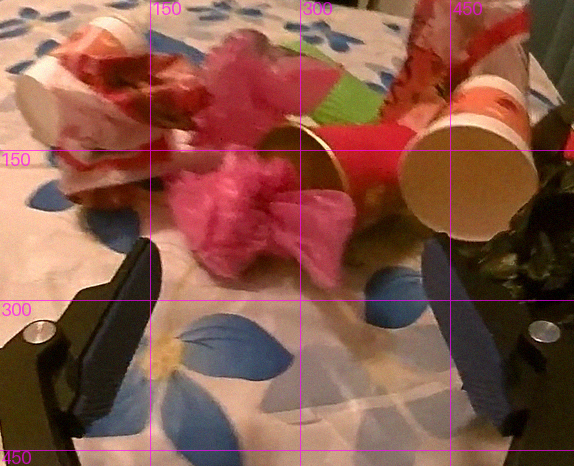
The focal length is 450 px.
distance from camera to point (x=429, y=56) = 26.9 centimetres.
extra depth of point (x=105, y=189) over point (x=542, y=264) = 7.7 centimetres.
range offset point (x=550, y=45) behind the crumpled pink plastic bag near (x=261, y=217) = 48.0 centimetres.
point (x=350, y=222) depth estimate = 17.3 centimetres.
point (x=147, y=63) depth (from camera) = 20.5 centimetres.
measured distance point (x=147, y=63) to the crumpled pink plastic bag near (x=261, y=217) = 9.7 centimetres.
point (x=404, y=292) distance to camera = 23.0 centimetres.
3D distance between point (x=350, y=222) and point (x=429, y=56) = 16.3 centimetres.
